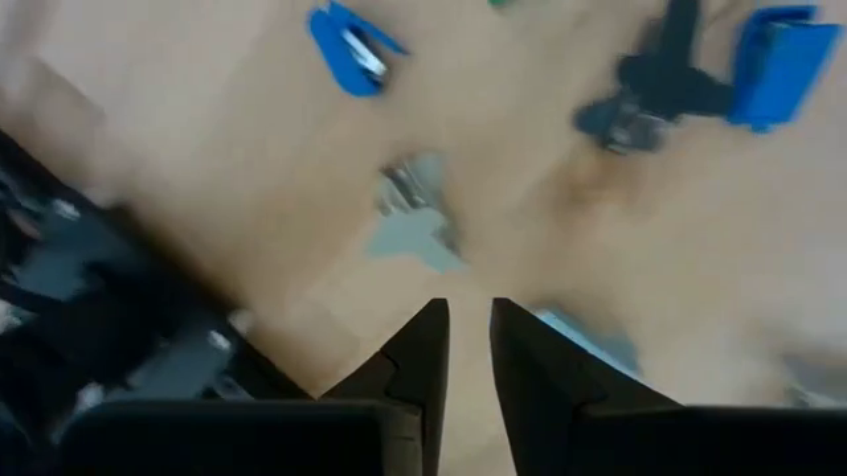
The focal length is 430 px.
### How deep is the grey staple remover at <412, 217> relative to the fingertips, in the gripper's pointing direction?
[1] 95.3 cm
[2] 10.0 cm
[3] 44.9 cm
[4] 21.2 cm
[2] 10.0 cm

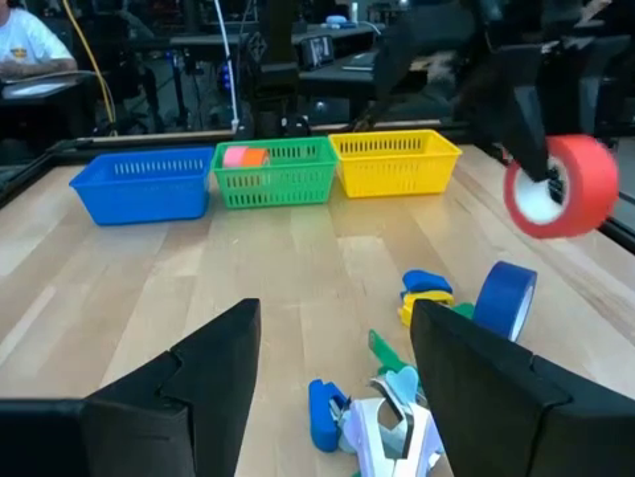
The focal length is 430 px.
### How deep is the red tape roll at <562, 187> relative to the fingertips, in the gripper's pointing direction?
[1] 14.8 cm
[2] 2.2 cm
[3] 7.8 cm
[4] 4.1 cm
[1] 14.8 cm

